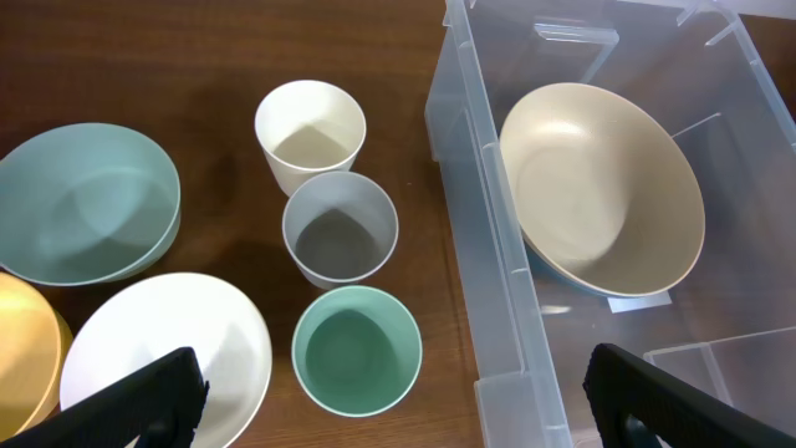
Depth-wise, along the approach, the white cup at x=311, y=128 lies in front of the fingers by 27.6 centimeters.
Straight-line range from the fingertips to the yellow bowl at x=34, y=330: 31.2 centimeters.
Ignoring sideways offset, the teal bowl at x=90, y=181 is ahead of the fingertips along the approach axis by 22.9 centimeters.
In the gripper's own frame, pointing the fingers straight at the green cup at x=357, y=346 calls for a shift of 3.3 centimeters left and 15.3 centimeters down.
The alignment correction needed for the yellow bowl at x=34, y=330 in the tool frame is 25.2 centimeters left and 11.4 centimeters down.
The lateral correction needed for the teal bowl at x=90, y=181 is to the left.
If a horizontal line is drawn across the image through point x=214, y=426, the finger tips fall above it.
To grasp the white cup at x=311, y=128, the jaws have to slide left.
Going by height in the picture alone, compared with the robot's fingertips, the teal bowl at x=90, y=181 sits higher.
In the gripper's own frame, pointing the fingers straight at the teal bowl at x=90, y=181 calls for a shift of 24.6 centimeters left and 3.6 centimeters down.
